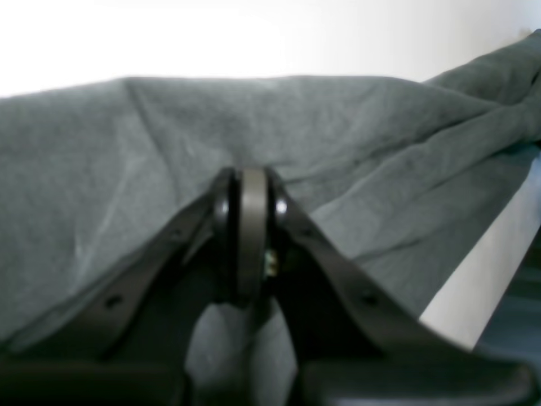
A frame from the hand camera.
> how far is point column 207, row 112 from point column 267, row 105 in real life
About 1.0 inches
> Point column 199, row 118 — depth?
About 4.2 inches
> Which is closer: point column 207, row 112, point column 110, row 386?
Point column 110, row 386
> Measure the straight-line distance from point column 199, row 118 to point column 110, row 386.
About 3.4 inches
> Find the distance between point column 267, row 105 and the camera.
About 4.7 inches
